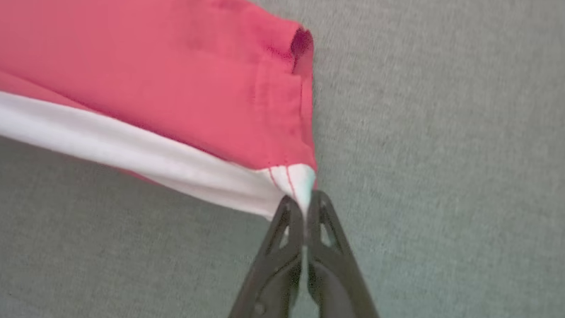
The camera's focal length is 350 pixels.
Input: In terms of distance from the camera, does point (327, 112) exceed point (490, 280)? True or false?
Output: True.
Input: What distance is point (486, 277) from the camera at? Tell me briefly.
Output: Its depth is about 17.0 cm.
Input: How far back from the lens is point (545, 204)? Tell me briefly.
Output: I'd say 18.2 cm.
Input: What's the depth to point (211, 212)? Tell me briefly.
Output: Point (211, 212) sits about 18.7 cm away.
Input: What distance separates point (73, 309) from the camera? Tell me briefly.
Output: Its depth is about 18.0 cm.
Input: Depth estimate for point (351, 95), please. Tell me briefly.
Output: The depth is 21.3 cm.
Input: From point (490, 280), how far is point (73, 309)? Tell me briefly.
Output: Looks like 21.5 cm.
